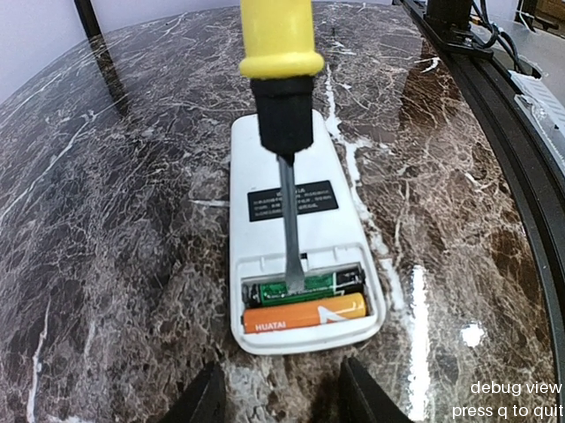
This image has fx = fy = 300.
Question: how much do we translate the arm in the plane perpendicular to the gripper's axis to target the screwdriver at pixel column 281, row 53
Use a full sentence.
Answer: Centering the claw on the screwdriver at pixel column 281, row 53 means moving it 0.1 cm to the left and 9.4 cm up.

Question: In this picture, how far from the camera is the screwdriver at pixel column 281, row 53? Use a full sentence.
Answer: The distance between the lens and the screwdriver at pixel column 281, row 53 is 5.5 cm.

